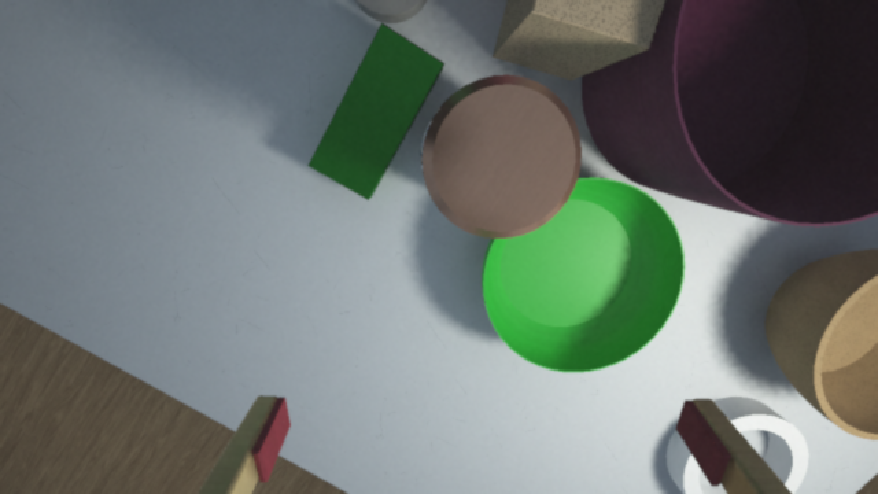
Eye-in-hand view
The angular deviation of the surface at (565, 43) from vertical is 0 deg.
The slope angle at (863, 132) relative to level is 88 deg.
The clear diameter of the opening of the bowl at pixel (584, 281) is 12.9 centimetres.
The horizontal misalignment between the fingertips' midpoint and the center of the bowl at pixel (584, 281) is 9.2 centimetres.
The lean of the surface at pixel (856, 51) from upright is 2 deg.
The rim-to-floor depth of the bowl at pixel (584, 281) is 3.5 centimetres.
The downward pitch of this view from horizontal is 76 deg.
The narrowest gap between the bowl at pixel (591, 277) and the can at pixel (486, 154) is 0.8 centimetres.
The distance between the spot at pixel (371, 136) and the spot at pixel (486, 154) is 11.2 centimetres.
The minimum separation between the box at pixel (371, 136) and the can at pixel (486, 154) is 0.9 centimetres.
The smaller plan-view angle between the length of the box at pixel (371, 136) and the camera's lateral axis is 59 deg.
